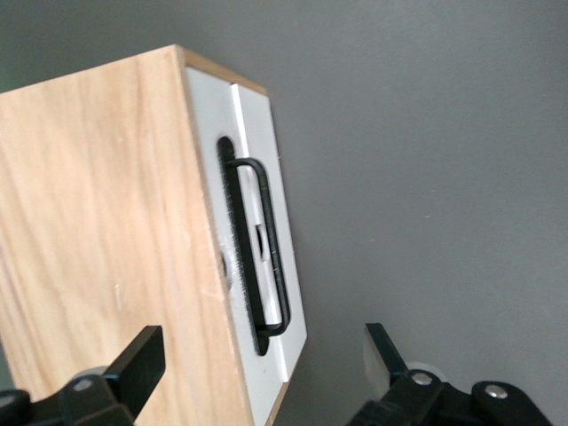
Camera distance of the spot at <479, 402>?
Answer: Maybe 94 mm.
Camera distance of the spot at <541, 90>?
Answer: Maybe 366 mm.
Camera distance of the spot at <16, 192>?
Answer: Maybe 300 mm.
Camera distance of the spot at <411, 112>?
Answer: Maybe 402 mm.
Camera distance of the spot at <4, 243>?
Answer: Maybe 315 mm.
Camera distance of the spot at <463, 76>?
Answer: Maybe 382 mm.
